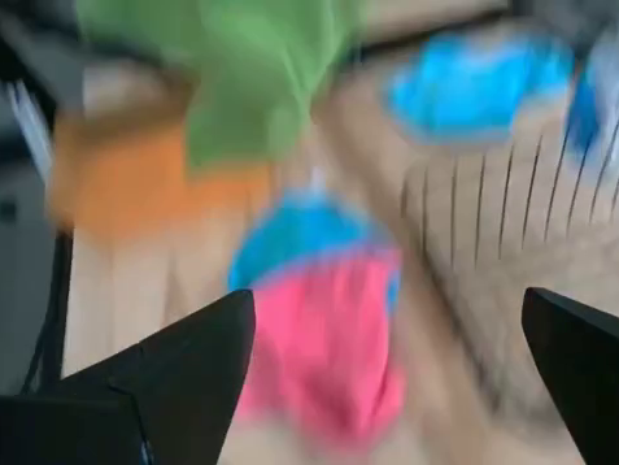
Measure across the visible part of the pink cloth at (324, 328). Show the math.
Physical size ≈ 15.9 cm
Endpoints: (319, 437), (328, 258)
Apparent size = √((328 − 319)² + (437 − 258)²) = 179 px
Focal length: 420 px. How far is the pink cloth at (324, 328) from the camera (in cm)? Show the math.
Distance from the camera = focal length × physical size / apparent size = 420 × 15.9 / 179 = 37.3 cm
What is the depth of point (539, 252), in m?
0.462
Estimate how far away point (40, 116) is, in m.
0.560
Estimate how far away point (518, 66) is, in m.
0.615
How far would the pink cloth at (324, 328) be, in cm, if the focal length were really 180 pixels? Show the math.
Distance from the camera = focal length × physical size / apparent size = 180 × 15.9 / 179 = 16.0 cm
